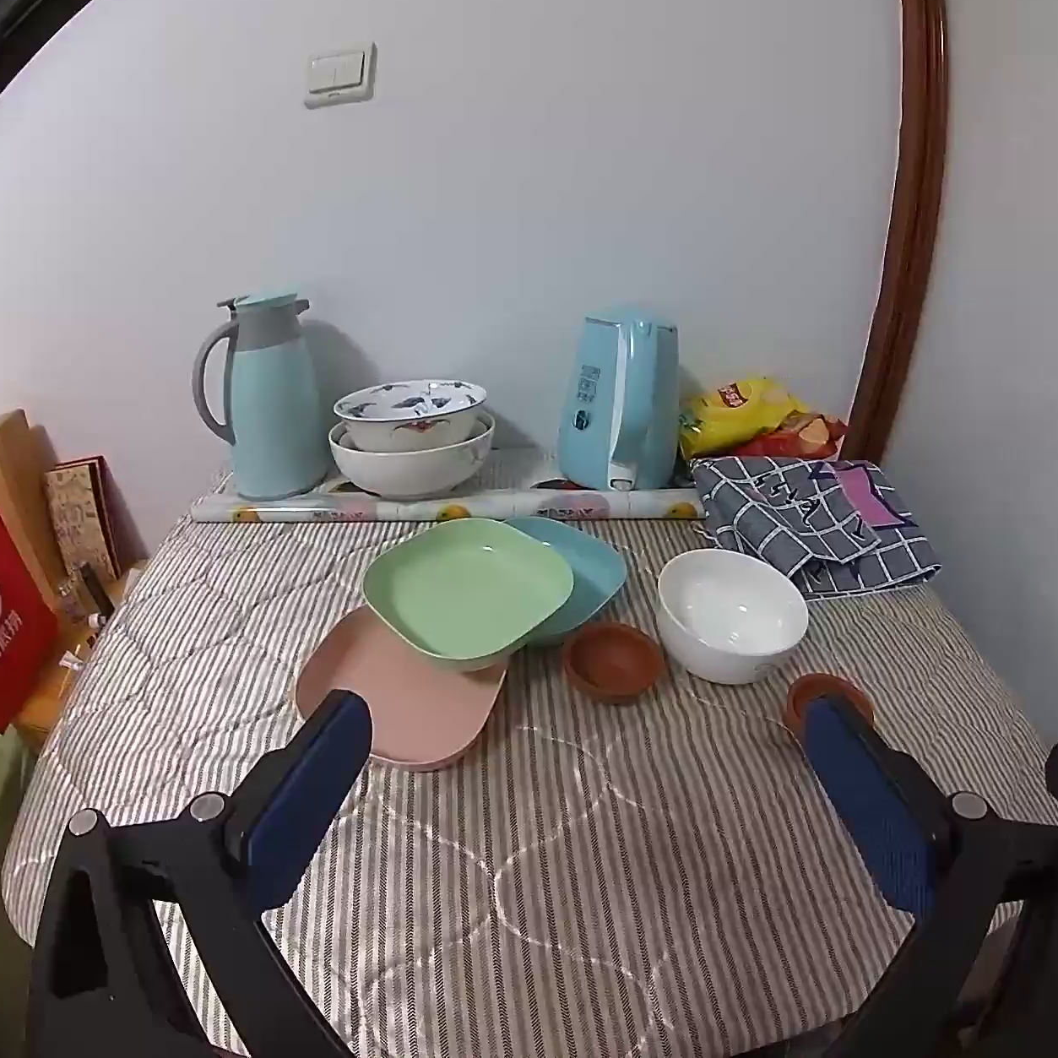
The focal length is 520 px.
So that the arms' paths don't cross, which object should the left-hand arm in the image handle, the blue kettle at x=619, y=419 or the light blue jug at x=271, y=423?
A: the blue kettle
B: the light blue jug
B

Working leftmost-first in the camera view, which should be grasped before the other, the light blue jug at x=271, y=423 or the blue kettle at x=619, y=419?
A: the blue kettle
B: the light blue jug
B

